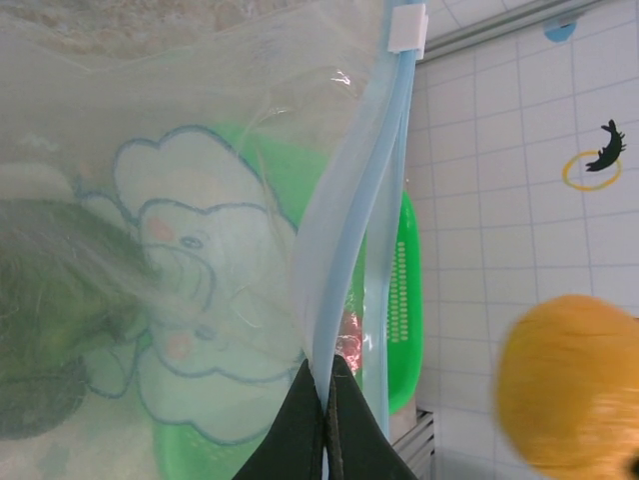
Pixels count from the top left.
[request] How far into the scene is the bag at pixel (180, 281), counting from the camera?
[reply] 30.1 centimeters
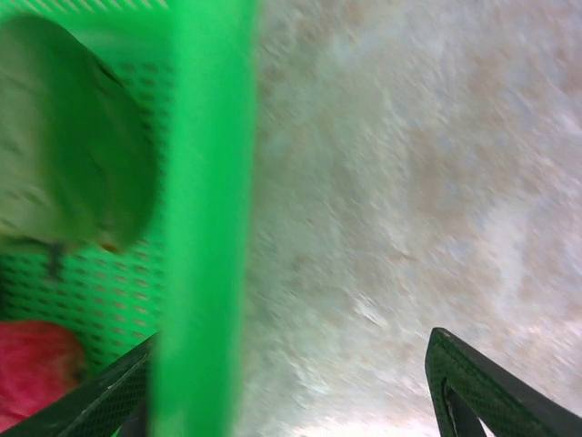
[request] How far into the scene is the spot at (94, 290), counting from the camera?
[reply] 17.2 centimeters
